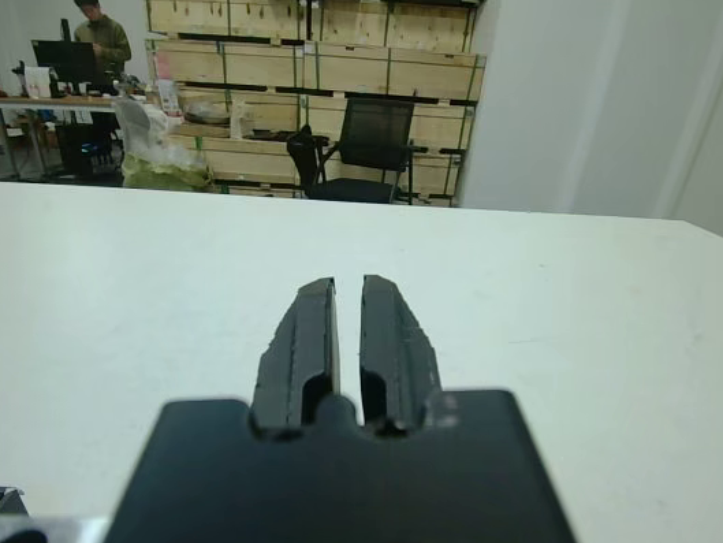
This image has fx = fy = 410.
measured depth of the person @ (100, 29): 10 ft
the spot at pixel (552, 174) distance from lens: 7 ft
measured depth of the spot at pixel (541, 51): 7 ft
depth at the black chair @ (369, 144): 7 ft
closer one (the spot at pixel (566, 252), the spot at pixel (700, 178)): the spot at pixel (566, 252)
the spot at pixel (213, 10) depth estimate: 8 ft
